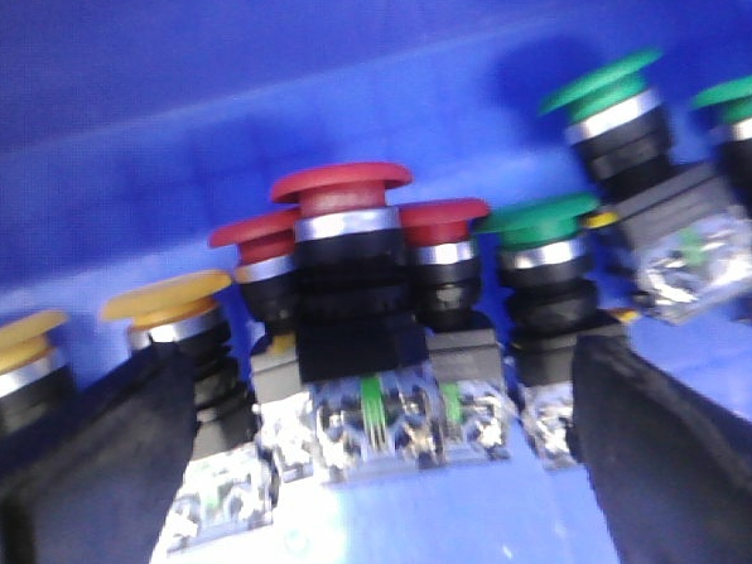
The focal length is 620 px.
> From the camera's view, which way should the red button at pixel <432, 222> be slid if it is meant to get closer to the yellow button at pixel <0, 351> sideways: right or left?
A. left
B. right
A
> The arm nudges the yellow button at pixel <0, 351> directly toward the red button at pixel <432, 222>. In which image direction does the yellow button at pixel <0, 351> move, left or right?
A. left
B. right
B
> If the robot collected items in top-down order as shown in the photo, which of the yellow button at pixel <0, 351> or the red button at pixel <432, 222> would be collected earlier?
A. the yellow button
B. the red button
B
